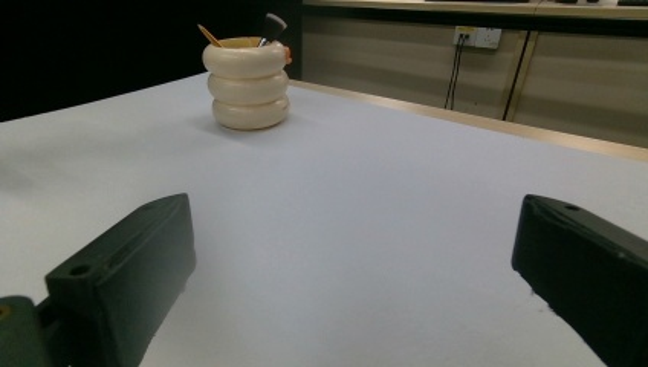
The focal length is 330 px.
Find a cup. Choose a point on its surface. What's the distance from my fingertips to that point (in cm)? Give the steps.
Where the fingertips would meet: pixel (349, 201), depth ≈ 11.2 cm
Cup: pixel (248, 78), depth ≈ 38.7 cm
Forward = object depth - fingertip depth = 38.7 - 11.2 = 27.5 cm
Right of the fingertips ≈ -9.6 cm
Down from the fingertips ≈ -12.7 cm
Total distance = √(forward² + right² + down²) = √(27.5² + (-9.6)² + (-12.7)²) = 31.8 cm
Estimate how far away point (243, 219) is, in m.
0.269
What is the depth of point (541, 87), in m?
1.293
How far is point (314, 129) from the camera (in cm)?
42.5
